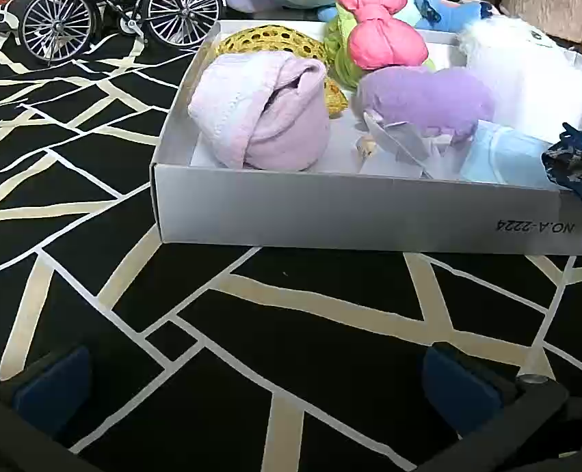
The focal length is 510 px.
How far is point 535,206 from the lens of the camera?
0.597ft

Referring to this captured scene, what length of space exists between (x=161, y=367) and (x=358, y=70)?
21.5 centimetres

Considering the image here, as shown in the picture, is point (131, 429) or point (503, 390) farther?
point (131, 429)

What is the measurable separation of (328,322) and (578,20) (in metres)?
0.378

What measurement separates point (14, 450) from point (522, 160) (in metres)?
0.230

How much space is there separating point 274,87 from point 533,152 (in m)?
0.127

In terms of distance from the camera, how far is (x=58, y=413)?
4.35 inches

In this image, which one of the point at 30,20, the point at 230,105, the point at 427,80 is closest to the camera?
the point at 230,105

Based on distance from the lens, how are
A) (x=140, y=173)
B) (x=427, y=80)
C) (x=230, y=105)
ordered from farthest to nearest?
(x=427, y=80) > (x=140, y=173) > (x=230, y=105)

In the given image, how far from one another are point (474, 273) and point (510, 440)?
0.125 m

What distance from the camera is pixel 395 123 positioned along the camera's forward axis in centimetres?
25.1

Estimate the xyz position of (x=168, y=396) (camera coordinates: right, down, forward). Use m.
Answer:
(-0.035, 0.047, 0.142)

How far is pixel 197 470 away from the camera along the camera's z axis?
0.123m

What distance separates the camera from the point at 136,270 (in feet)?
0.596

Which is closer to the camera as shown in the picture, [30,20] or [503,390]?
[503,390]

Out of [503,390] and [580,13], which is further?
[580,13]

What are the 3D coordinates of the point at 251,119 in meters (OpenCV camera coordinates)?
(-0.016, -0.048, 0.204)

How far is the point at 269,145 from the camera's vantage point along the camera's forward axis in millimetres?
212

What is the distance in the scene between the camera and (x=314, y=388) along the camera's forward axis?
14.7 cm

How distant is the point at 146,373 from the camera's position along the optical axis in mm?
147

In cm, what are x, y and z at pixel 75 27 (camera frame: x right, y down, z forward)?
(-17.9, -17.5, 37.5)

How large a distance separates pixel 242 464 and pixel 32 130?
9.17 inches

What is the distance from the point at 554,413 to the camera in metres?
0.076
